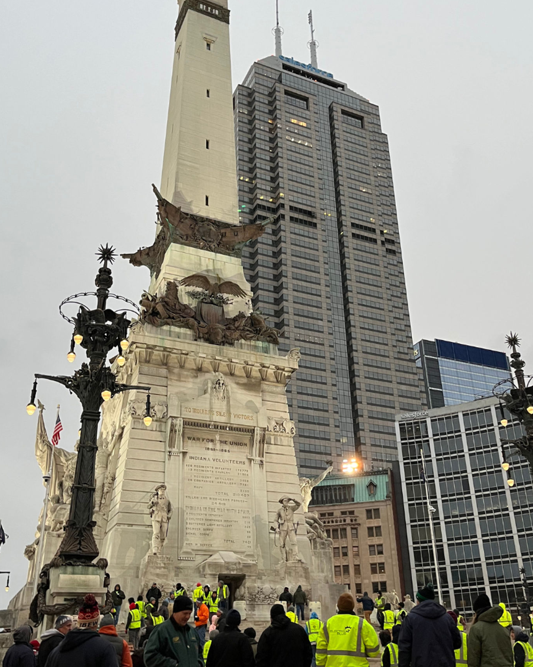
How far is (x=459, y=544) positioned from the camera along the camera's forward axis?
69.0 m

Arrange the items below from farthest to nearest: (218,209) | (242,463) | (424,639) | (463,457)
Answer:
(463,457) → (218,209) → (242,463) → (424,639)

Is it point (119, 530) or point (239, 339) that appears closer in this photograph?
point (119, 530)

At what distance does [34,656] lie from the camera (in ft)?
30.8

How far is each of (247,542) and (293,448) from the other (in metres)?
4.38

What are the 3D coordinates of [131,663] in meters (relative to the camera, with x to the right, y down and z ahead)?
(-1.65, 4.04, 8.91)

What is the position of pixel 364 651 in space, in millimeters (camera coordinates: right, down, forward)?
(1152, 3739, 8451)

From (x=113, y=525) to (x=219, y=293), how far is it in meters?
11.9

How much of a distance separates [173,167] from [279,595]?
22896 mm

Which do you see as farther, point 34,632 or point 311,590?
point 311,590

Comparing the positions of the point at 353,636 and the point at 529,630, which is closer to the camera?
the point at 353,636

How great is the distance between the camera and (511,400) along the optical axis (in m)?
26.1

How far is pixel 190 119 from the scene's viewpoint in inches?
1568

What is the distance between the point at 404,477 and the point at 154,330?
162ft

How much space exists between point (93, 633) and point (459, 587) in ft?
223

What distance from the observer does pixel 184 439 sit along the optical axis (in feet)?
94.8

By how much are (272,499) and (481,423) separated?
46.4m

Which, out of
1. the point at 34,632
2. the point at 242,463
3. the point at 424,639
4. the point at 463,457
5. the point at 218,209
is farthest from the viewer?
the point at 463,457

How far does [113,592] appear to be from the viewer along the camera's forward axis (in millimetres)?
20545

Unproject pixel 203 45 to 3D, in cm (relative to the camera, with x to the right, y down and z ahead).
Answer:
(-384, -1762, 4304)

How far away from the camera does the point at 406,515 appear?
72.9m

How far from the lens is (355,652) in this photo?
841cm

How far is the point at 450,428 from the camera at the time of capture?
2861 inches
